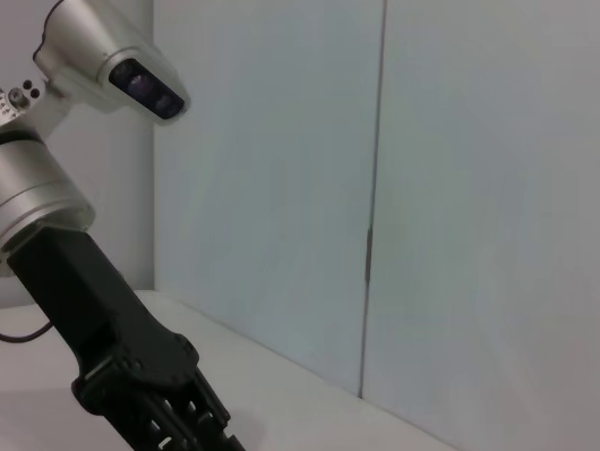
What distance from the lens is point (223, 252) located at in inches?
29.73

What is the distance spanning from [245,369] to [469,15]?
36.4 centimetres

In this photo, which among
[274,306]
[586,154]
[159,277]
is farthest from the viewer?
[159,277]

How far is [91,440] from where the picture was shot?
0.513 metres

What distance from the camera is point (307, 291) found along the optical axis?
0.643 metres

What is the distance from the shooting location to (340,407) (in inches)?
22.15

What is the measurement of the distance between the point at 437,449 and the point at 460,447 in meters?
0.023

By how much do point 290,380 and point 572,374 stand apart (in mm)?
260

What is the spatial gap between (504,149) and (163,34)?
489 mm

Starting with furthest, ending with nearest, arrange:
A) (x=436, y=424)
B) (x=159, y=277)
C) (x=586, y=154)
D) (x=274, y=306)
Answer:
(x=159, y=277)
(x=274, y=306)
(x=436, y=424)
(x=586, y=154)

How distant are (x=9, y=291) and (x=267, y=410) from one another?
0.393 meters

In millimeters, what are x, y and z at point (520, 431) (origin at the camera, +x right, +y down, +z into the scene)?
(152, 142, 470)

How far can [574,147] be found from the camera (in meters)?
0.416

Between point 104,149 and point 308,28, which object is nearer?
point 308,28

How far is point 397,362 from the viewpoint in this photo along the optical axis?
557 millimetres

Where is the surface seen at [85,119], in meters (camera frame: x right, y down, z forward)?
(-0.247, -0.122, 0.810)

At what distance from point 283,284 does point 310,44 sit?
22.9 centimetres

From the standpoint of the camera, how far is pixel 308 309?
0.644 metres

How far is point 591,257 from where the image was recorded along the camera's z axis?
41.5cm

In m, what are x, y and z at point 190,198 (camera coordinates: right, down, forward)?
(-0.126, -0.031, 0.799)

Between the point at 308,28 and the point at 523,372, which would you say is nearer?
the point at 523,372

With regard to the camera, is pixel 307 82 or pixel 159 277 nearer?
pixel 307 82

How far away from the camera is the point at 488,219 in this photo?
46.9 cm
